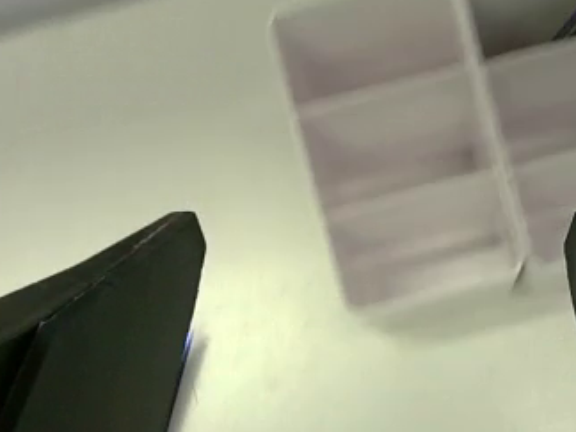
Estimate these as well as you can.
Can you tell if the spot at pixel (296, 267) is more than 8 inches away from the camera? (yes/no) yes
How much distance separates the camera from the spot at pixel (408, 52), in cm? 39.3
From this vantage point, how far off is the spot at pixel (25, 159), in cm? 51.8
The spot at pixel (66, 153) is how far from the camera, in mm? 511
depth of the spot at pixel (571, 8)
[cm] 36.4
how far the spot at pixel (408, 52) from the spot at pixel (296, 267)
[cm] 15.0
